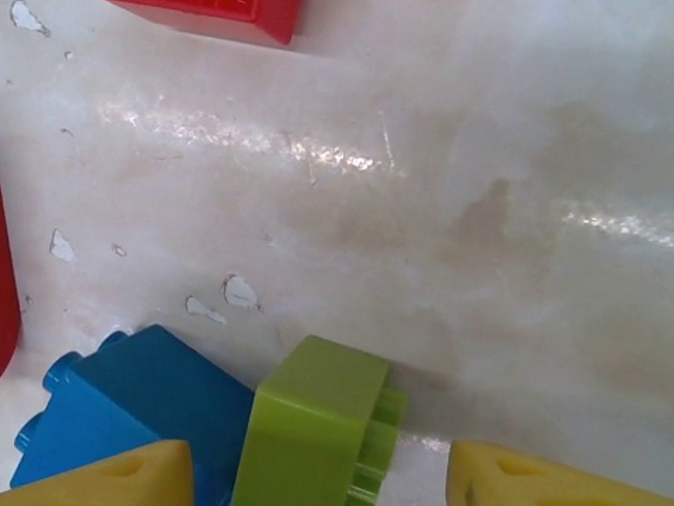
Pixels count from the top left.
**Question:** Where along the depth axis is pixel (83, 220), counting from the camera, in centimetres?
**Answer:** 13.0 cm

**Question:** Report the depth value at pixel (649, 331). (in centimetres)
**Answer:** 10.6 cm

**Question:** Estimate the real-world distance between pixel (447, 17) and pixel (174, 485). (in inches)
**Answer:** 3.8 in

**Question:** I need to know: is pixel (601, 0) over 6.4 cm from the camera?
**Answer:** Yes

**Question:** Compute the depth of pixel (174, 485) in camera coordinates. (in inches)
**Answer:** 3.2 in

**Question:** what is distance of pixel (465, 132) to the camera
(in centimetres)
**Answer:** 10.9 cm

